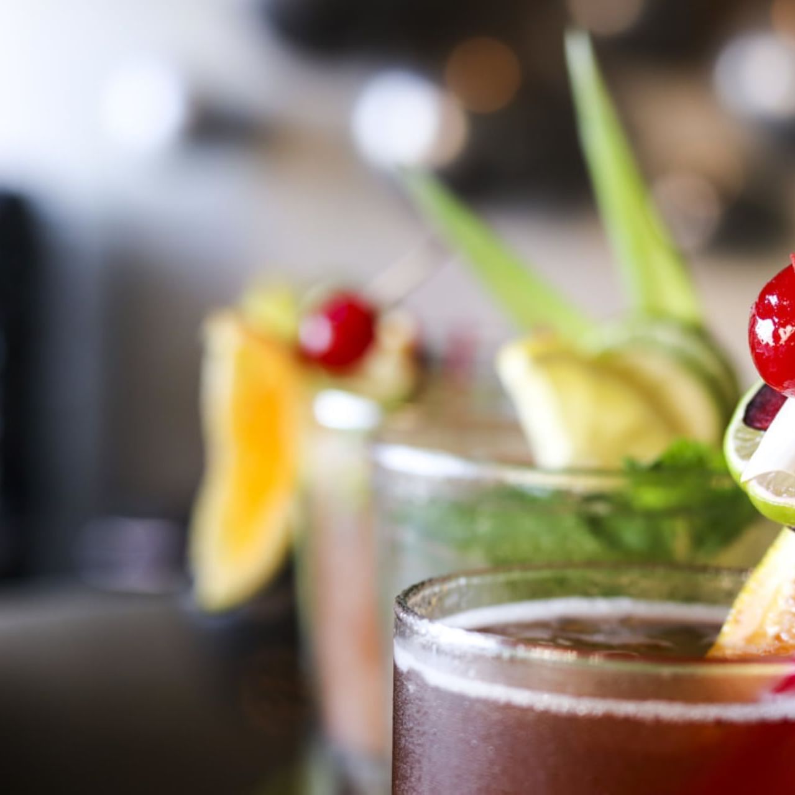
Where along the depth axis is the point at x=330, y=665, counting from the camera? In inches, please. 19.6 in
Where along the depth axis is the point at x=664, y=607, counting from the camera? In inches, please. 12.2 in
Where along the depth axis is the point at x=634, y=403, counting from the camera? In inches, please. 15.7 in
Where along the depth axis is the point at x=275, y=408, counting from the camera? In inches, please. 21.0 in
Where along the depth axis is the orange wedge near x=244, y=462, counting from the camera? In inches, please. 21.6 in
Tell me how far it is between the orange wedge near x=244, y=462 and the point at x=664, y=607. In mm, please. 262 mm
